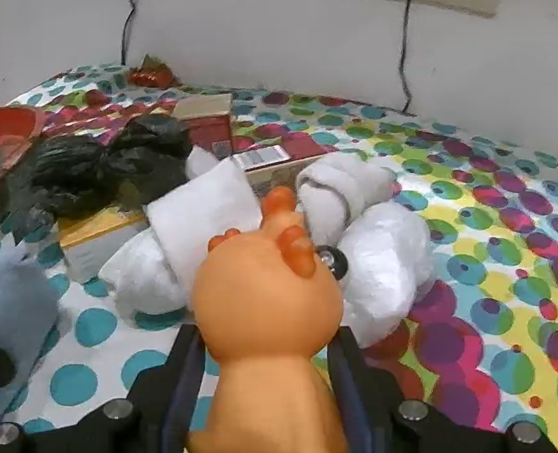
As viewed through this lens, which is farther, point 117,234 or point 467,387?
point 117,234

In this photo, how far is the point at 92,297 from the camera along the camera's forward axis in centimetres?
19.3

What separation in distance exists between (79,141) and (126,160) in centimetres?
4.6

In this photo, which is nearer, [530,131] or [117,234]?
[117,234]

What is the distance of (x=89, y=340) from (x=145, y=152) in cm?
9.7

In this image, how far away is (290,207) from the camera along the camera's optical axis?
112 millimetres

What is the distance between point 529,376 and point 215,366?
14.6 cm

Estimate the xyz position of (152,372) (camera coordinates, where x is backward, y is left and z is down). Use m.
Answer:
(-0.088, 0.031, 0.036)

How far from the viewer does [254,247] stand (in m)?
0.10

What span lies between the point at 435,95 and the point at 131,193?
29.0 cm

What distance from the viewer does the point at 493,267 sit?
0.657 ft

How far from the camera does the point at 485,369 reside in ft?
0.50

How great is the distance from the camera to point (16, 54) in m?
0.59

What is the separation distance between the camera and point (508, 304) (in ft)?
0.59

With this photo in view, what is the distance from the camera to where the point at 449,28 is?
0.29 metres

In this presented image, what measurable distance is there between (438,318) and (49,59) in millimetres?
707

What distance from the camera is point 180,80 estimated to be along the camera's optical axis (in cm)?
46.7

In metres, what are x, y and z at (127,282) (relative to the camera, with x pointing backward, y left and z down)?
(-0.164, 0.067, 0.025)

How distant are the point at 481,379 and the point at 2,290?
219 millimetres

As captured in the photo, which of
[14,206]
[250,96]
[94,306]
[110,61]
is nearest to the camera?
[94,306]

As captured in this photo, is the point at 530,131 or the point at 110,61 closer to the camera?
the point at 530,131

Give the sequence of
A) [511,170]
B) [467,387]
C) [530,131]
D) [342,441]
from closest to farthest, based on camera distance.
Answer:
[342,441]
[467,387]
[511,170]
[530,131]

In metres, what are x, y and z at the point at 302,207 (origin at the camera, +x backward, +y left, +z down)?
(-0.197, -0.012, -0.009)
